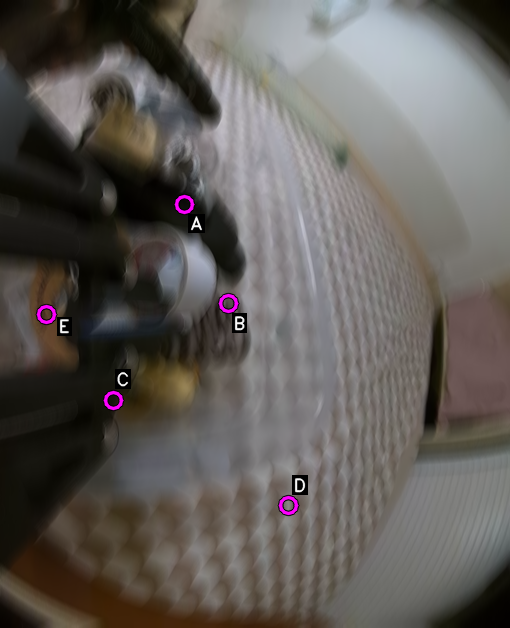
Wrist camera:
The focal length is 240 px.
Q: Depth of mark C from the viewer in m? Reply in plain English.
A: Roughly 0.073 meters.
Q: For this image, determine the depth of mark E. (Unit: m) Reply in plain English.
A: Roughly 0.126 meters.
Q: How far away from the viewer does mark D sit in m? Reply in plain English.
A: Close to 0.295 meters.
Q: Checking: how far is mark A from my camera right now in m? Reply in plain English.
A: Roughly 0.206 meters from the viewpoint.
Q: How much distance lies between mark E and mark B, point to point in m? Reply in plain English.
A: ~0.151 meters
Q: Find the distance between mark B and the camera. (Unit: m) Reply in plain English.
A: Somewhere near 0.217 meters.
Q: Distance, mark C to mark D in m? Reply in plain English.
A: Around 0.374 meters.
